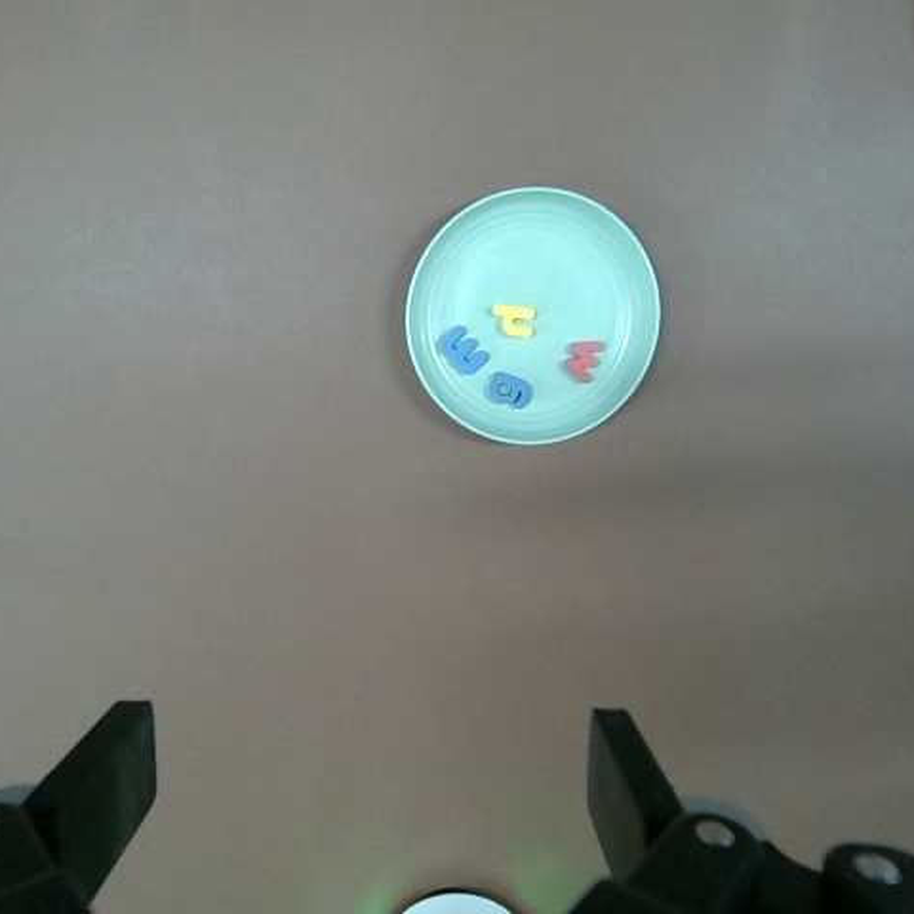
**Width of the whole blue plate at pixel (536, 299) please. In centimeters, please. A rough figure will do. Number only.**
20

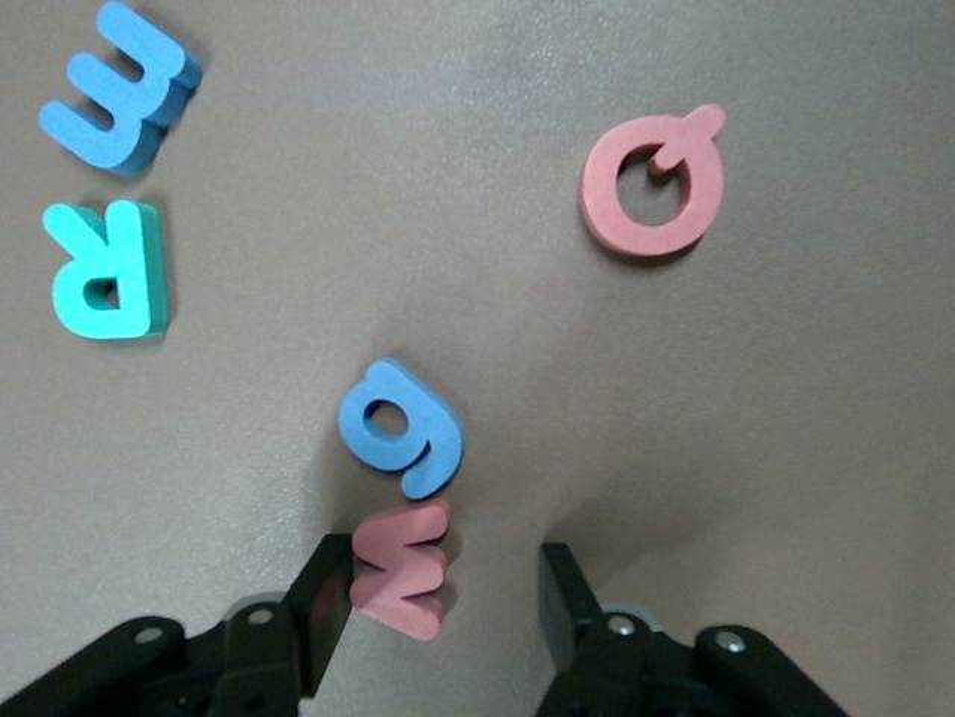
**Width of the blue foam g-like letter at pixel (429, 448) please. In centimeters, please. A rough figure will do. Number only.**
3

